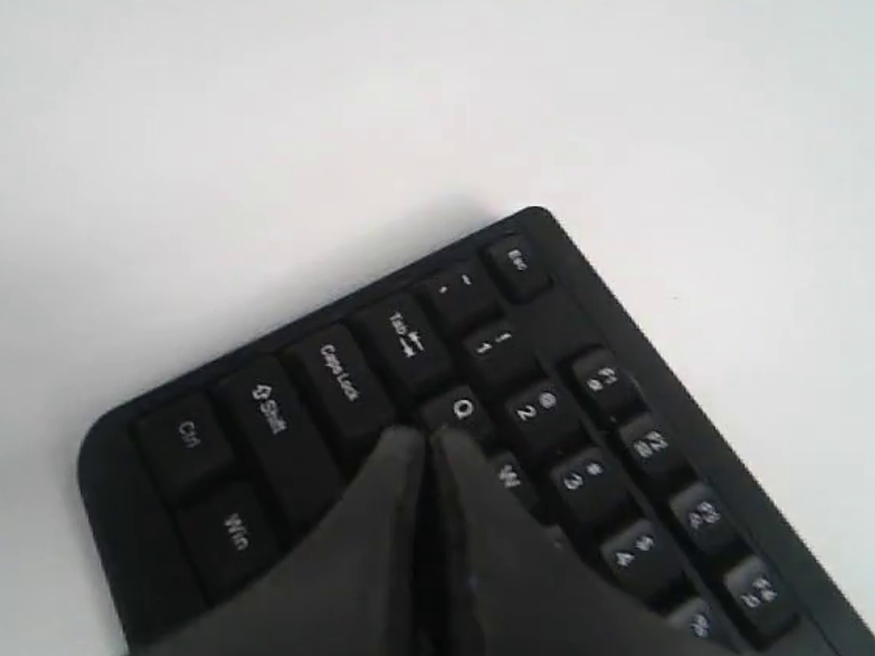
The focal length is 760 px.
Question: Along the gripper's pointing direction, how far is the fingertip plane from the keyboard at pixel (498,338)? Use m. Reply in plain English.
Answer: 0.077 meters along the approach axis.

Question: Lateral offset, tool tip to the keyboard at pixel (498,338)? Use m. Reply in plain English.
Answer: It comes to 0.020 meters to the right.

